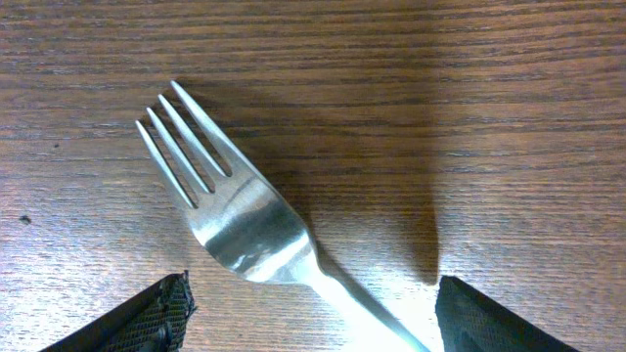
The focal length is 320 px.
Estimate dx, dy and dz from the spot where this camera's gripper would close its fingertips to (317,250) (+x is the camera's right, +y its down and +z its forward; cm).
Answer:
(0.3, -1.0, 0.9)

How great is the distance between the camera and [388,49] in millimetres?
88

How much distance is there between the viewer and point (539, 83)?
8.8cm

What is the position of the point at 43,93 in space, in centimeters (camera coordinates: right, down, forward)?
(-8.2, -2.5, 9.7)

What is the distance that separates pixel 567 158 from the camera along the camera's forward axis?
92mm

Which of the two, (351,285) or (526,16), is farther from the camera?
(351,285)

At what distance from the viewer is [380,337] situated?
0.110 metres

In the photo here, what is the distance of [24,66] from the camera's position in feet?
0.313

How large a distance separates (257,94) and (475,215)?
0.249ft

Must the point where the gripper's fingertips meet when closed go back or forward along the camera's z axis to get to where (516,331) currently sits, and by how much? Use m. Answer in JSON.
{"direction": "back", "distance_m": 0.033}

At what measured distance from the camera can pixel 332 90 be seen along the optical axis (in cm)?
9.2

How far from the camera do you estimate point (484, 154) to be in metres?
0.093

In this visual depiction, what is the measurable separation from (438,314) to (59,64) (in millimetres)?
137

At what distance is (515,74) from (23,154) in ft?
0.501

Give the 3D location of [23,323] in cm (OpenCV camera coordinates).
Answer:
(-10.7, 5.6, 11.8)

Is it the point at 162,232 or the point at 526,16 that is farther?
the point at 162,232

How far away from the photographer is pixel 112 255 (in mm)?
109

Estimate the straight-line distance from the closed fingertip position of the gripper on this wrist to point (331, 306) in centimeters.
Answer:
1.9

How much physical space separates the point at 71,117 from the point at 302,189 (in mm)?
76

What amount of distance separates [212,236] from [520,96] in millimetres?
100

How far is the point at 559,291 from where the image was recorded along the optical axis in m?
0.102

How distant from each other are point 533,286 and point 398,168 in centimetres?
6.0

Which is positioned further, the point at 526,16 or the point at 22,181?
the point at 22,181

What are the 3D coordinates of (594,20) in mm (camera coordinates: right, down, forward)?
(75, -41, 83)

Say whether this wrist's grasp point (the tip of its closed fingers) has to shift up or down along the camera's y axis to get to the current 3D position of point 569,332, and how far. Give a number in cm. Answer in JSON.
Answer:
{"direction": "down", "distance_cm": 1.8}
